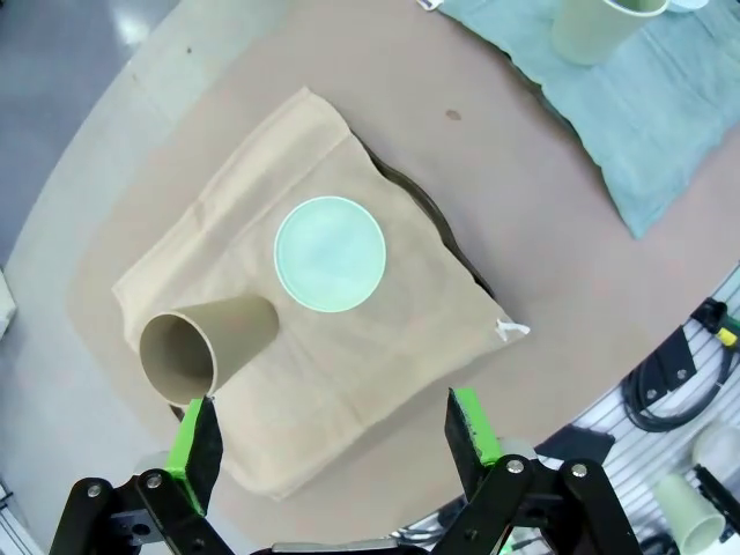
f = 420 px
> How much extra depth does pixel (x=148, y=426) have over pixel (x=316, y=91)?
11.7 cm
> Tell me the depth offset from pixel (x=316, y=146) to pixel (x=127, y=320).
10.2 cm
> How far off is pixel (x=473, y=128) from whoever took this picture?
41.5 cm
